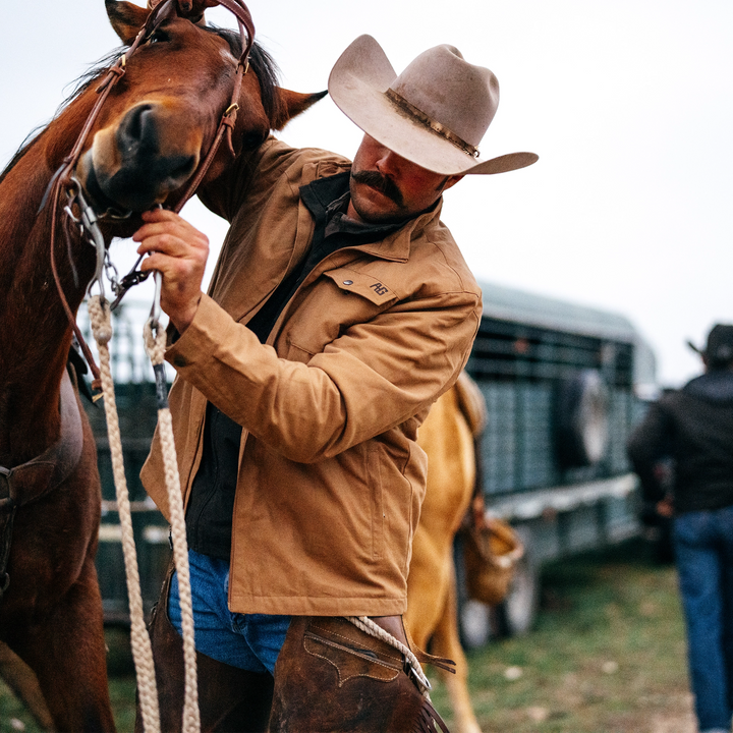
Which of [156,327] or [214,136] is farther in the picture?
[214,136]

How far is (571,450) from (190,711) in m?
6.44

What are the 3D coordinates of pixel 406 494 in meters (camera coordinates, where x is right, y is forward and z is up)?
(0.08, 1.67, -0.25)

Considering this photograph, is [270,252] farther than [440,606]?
No

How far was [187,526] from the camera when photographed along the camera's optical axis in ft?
5.82

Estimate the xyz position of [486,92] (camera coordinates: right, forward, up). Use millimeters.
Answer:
(251, 1766, 575)

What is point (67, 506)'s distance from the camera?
198 cm

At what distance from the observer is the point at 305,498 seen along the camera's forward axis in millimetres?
1589

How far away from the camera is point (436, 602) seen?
396 cm

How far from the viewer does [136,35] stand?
174cm

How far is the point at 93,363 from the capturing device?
1.71m

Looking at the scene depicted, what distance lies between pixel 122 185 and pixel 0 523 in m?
0.87

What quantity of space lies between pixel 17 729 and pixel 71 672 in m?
2.32

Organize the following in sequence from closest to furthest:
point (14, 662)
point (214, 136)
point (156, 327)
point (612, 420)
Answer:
1. point (156, 327)
2. point (214, 136)
3. point (14, 662)
4. point (612, 420)

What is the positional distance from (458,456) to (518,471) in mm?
2480

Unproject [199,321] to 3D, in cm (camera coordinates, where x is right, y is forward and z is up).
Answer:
(-27, 138, 7)

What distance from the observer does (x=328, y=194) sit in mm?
1828

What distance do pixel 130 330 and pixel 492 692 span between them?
2.94m

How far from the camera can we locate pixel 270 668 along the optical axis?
171 centimetres

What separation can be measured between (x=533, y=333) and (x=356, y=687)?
6.15 metres

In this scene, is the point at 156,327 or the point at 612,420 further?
the point at 612,420

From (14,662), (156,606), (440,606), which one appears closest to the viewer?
(156,606)

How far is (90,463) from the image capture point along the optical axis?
83.7 inches
